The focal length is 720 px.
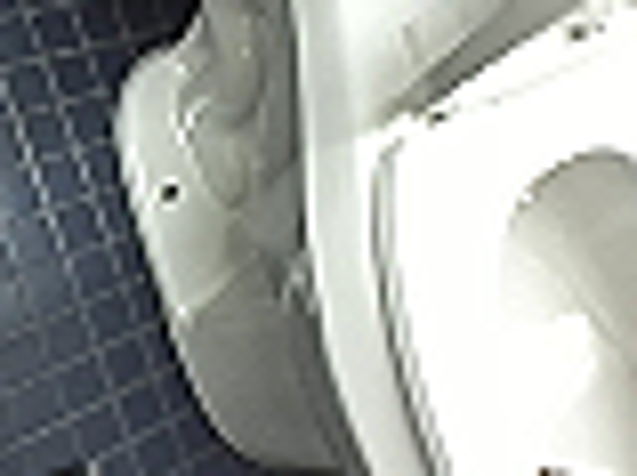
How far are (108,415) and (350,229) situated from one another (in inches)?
18.02

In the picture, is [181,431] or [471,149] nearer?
[471,149]

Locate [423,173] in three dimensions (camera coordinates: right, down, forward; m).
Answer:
(0.056, -0.036, 0.413)

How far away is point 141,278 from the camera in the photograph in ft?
2.579

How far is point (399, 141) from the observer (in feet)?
1.382

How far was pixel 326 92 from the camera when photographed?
426 millimetres

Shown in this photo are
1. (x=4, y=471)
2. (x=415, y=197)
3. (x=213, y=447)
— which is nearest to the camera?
(x=415, y=197)

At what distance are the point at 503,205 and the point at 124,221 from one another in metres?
0.468

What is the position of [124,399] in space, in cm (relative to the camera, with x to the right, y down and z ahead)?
(-20.9, 17.5, 76.1)

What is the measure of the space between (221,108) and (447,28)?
0.340 meters

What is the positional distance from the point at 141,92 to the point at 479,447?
1.746 feet

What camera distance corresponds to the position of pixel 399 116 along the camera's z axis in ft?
1.403

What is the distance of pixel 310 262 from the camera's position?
42.3 centimetres

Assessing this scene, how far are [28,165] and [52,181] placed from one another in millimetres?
31

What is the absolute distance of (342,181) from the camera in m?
0.414

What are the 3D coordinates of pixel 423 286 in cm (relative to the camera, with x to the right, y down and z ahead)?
(5.4, 2.5, 40.2)

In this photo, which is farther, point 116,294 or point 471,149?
point 116,294

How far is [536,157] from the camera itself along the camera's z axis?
456 mm

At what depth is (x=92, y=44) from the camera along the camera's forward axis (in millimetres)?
781

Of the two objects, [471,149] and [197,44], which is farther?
[197,44]

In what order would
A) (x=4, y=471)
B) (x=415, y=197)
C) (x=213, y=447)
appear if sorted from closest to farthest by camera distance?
(x=415, y=197) < (x=4, y=471) < (x=213, y=447)

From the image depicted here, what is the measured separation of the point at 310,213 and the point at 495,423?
0.154m

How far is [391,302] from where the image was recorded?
1.317ft
